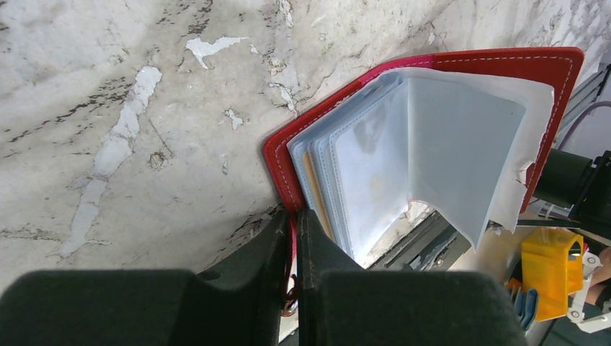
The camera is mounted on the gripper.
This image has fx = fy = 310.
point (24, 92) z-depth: 2.9 in
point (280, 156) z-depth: 5.1 in
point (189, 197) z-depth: 4.5 in
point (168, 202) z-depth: 4.3 in
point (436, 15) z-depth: 6.6 in
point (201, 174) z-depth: 4.5 in
